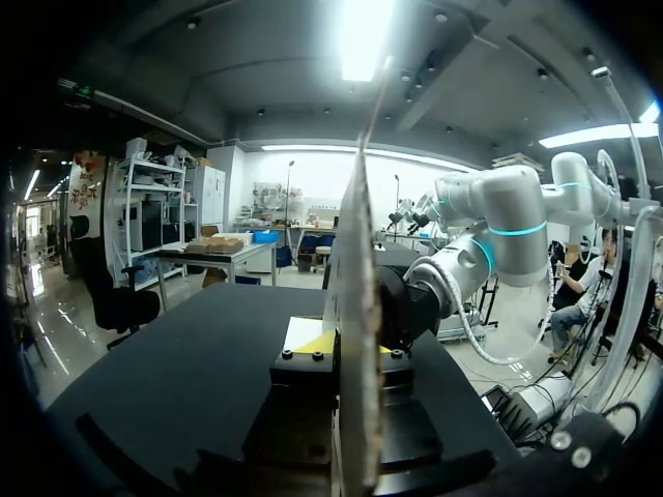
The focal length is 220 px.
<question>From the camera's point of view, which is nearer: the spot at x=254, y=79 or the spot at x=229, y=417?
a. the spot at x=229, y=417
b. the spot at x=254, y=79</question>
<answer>a</answer>
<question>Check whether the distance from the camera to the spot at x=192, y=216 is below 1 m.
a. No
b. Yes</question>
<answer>a</answer>
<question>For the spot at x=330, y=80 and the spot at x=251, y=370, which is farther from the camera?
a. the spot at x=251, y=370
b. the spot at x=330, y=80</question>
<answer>b</answer>
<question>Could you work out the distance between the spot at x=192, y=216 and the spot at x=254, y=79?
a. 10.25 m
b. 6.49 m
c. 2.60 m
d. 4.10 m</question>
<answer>c</answer>
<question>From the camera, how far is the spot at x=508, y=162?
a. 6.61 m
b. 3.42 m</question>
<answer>b</answer>
